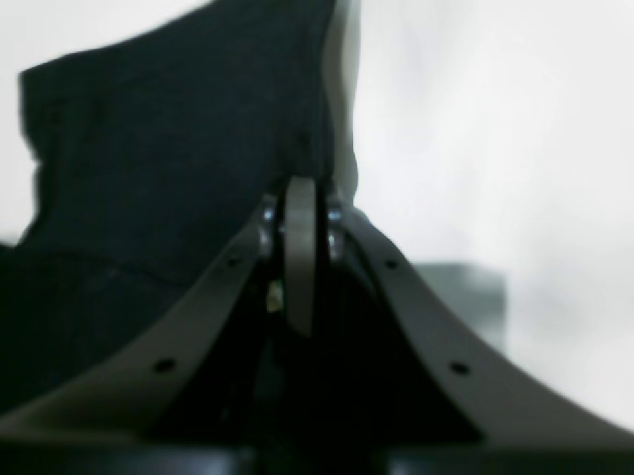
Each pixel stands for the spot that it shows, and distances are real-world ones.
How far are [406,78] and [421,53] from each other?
1.1 centimetres

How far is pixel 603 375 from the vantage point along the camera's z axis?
0.126m

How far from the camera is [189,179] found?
0.152 m

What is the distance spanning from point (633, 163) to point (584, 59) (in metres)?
0.040

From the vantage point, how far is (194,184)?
0.152 m

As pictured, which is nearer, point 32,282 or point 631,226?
point 631,226

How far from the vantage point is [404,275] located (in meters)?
0.080

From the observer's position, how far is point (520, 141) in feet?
0.433

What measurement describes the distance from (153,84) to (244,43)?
4.3cm

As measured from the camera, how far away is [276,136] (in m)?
0.141

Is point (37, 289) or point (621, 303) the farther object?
point (37, 289)

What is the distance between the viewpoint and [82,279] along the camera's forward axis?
0.545ft

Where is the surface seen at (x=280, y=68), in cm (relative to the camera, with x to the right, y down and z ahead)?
(-1.4, -6.5, 13.9)

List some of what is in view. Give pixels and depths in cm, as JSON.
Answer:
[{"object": "black sleeve cloth", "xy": [164, 144], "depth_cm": 15.2}]

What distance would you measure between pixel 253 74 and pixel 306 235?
3.15 inches

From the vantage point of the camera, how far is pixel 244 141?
0.472 ft

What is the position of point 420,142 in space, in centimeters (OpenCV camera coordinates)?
(4.0, -3.7, 14.1)
